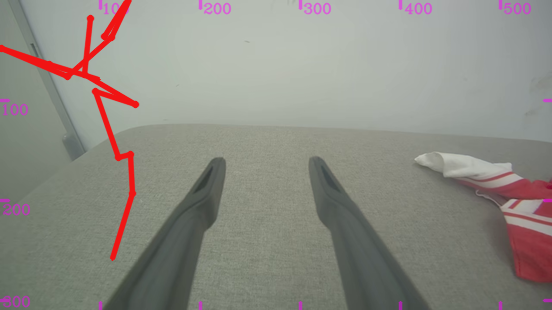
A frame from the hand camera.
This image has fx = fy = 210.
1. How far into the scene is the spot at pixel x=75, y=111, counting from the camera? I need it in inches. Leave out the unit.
26.4
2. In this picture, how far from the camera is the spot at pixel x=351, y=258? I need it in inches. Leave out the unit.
2.4
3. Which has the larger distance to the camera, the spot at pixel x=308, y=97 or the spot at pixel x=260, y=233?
spot at pixel x=308, y=97
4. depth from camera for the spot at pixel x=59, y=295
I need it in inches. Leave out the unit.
6.7
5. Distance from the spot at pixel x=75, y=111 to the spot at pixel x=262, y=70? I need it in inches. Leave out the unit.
25.0
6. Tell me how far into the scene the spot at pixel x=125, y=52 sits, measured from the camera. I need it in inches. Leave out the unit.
22.1
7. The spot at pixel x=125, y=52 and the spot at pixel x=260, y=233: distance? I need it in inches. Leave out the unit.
24.6
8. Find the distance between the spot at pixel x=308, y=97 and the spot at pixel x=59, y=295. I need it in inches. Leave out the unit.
23.0
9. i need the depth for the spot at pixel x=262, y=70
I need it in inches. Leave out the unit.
22.4
